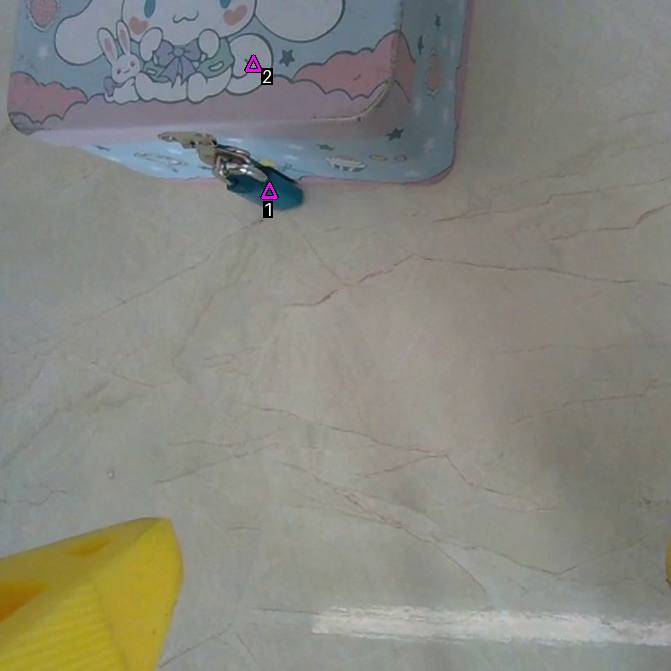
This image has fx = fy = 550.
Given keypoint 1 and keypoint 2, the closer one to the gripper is keypoint 2.
